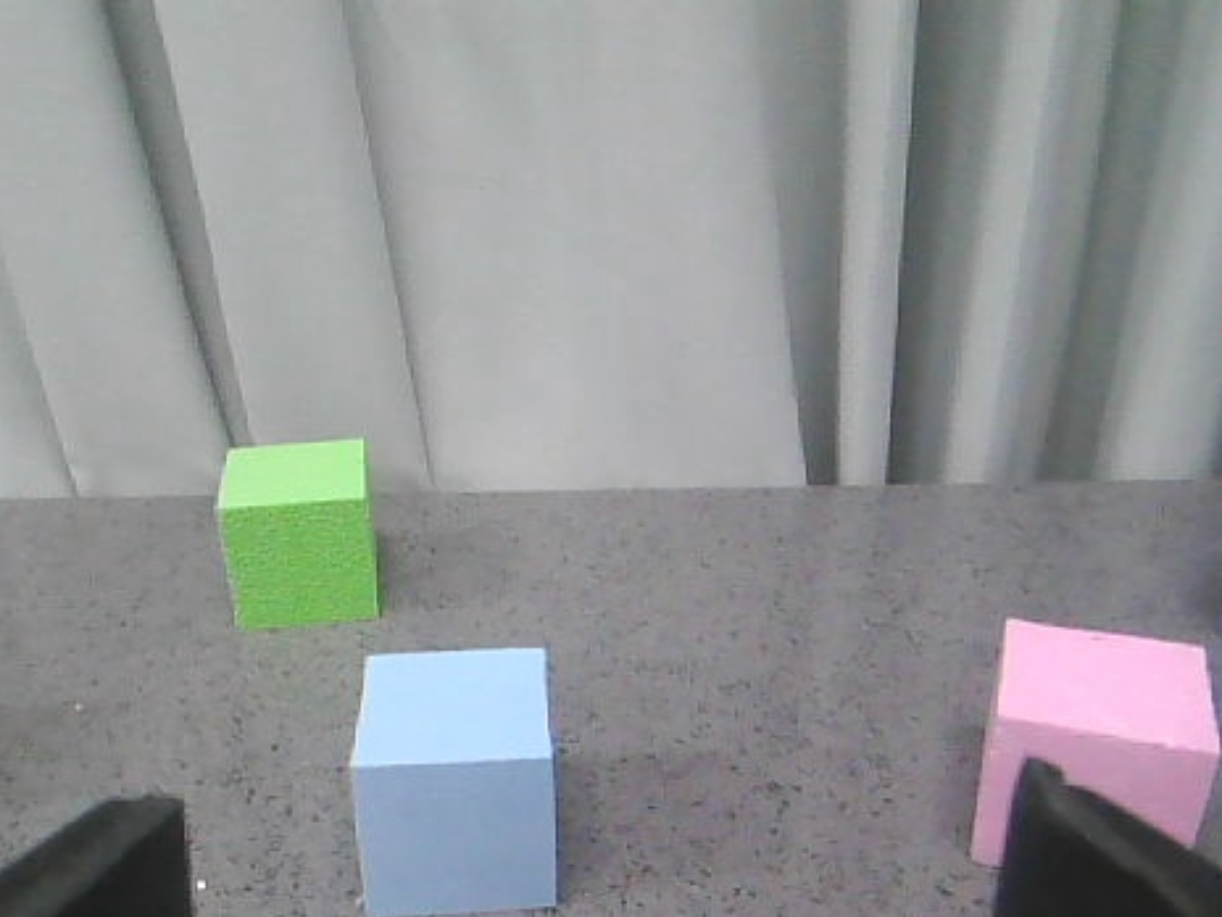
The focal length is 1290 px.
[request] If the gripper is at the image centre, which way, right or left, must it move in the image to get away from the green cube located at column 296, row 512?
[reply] Right
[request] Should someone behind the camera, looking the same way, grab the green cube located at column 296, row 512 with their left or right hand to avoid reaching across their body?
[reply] Left
